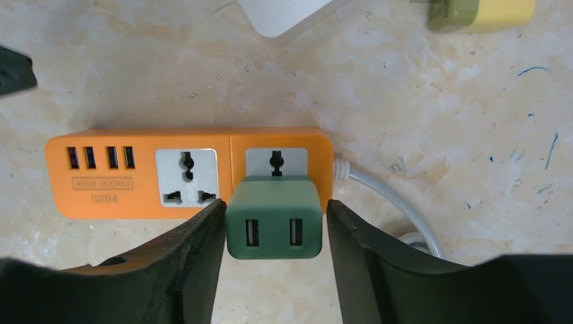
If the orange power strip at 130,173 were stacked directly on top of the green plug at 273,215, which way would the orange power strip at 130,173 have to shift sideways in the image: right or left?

right

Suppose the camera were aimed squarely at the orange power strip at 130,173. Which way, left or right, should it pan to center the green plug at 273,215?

right

